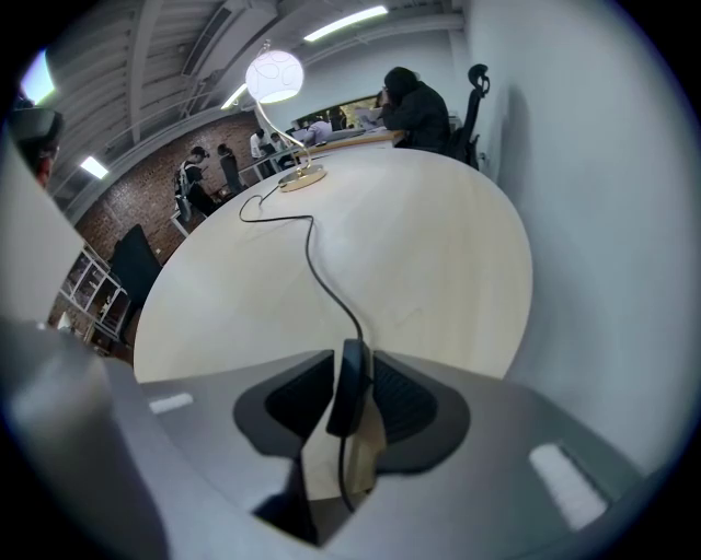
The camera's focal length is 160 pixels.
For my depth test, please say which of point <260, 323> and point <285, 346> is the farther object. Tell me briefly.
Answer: My answer is point <260, 323>.
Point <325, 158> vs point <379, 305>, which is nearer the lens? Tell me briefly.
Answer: Point <379, 305>, by the look of it.
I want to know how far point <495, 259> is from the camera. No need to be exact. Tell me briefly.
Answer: The camera is 6in from point <495, 259>.
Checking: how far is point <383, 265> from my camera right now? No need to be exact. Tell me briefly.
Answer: Point <383, 265> sits about 7in away.
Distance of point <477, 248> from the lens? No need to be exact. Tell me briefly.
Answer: It's 6in away.
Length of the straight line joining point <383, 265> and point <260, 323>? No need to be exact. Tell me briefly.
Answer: The distance is about 6in.
